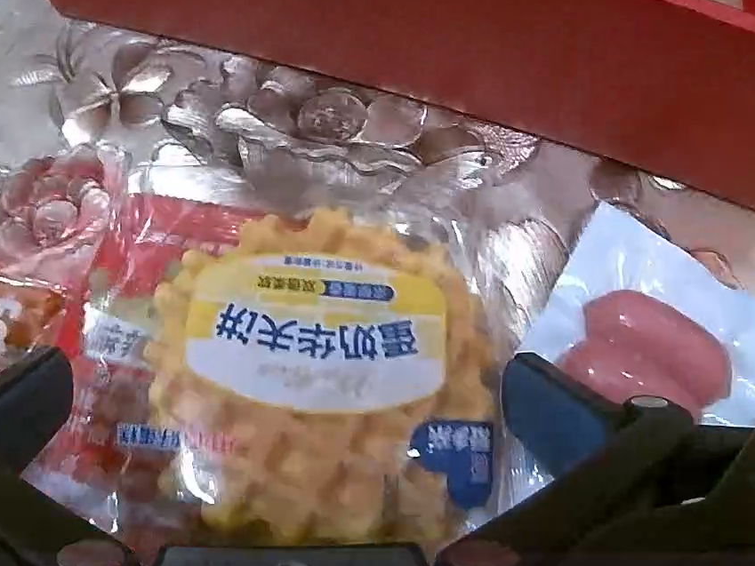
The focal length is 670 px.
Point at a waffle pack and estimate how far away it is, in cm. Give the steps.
Pixel: (320, 390)
Edges: (154, 374), (484, 376)
Span in the image = √((484 − 154)² + (376 − 374)²) = 330 px
Real span ≈ 6.7 cm
Depth = focal length × real span / span in the image = 670 × 6.7 / 330 = 13.6 cm
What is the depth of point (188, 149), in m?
0.210
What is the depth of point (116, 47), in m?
0.238
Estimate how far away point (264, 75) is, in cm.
21.9
